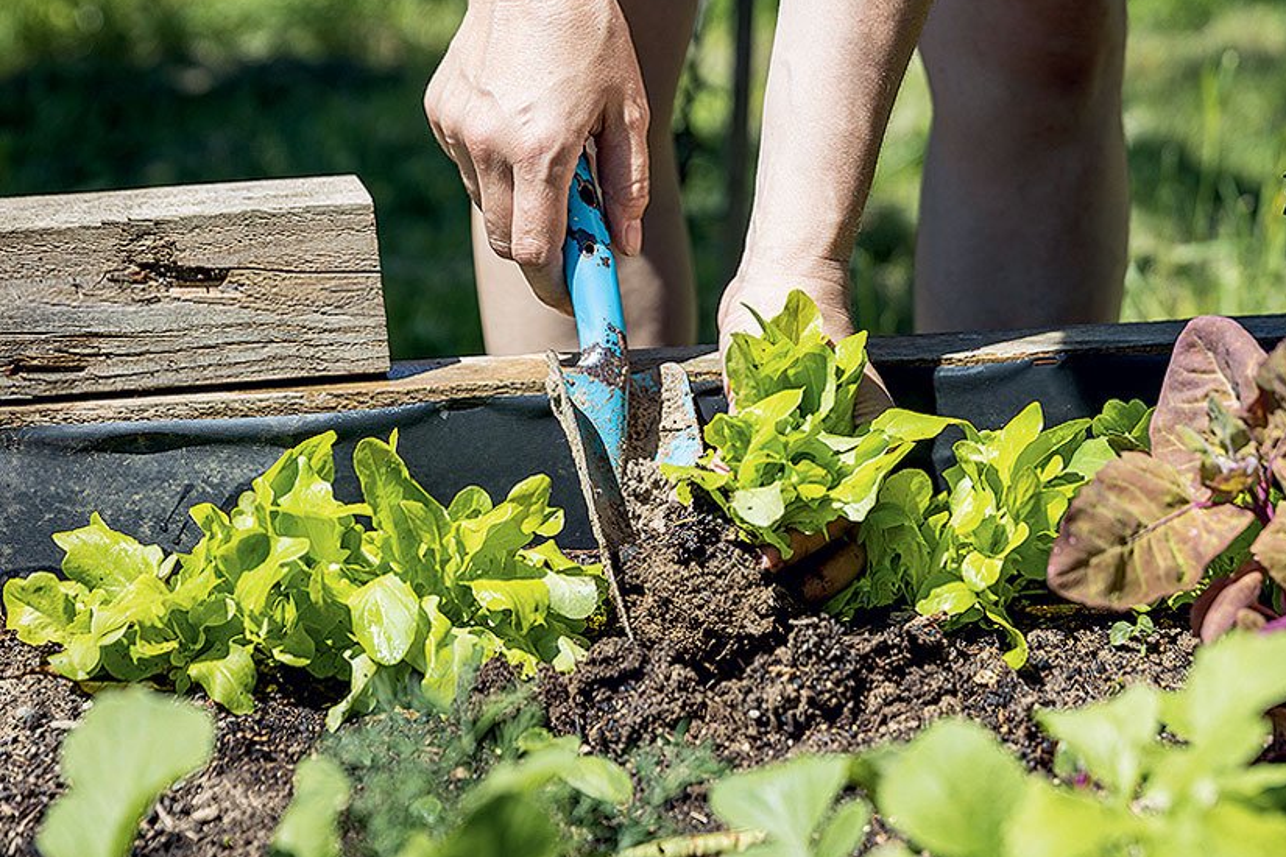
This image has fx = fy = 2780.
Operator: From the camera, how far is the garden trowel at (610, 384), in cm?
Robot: 123.8
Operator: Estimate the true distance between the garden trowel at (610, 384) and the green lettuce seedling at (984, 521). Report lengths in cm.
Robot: 17.8
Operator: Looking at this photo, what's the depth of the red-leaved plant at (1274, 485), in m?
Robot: 1.112
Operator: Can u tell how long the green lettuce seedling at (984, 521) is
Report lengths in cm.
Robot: 15.9
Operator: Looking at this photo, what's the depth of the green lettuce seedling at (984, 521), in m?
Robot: 1.215
